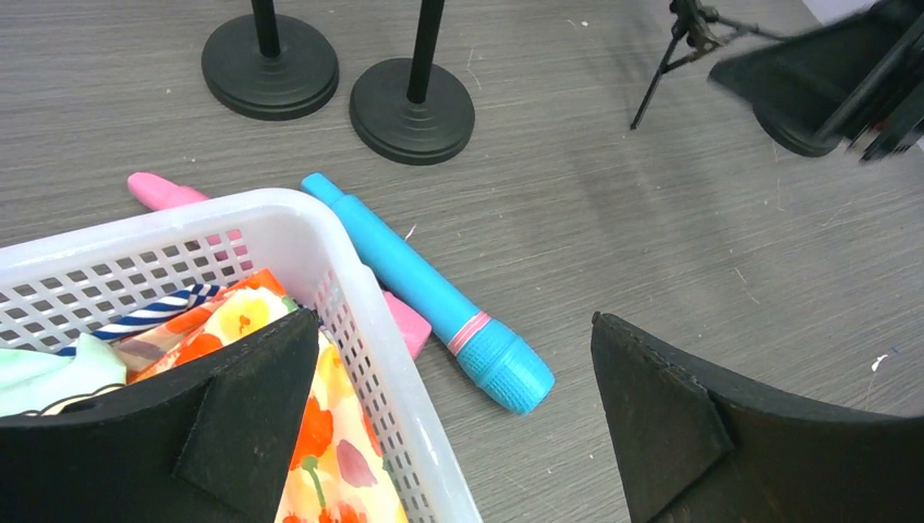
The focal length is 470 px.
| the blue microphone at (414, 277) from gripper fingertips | 0.181 m |
